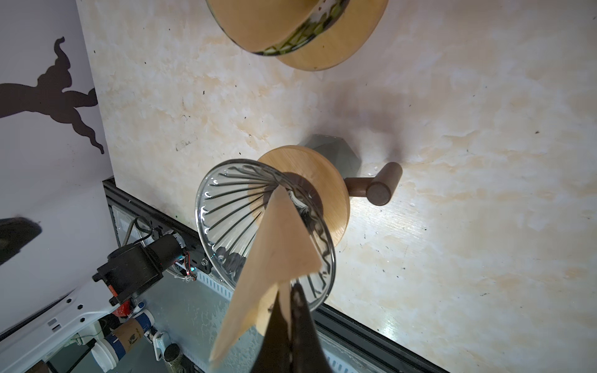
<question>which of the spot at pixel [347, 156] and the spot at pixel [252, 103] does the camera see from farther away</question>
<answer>The spot at pixel [252, 103].</answer>
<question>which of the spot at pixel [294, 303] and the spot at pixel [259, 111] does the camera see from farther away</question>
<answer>The spot at pixel [259, 111].</answer>
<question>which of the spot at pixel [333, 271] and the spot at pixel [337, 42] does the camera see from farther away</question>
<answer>The spot at pixel [337, 42].</answer>
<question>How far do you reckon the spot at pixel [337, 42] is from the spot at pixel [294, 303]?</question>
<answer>~14.9 cm.</answer>
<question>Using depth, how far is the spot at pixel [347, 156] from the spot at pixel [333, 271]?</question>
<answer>~16.8 cm.</answer>
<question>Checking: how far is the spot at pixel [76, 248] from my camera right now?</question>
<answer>~59.4 cm.</answer>
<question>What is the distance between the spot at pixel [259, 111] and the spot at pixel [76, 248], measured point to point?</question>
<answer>~69.4 cm.</answer>
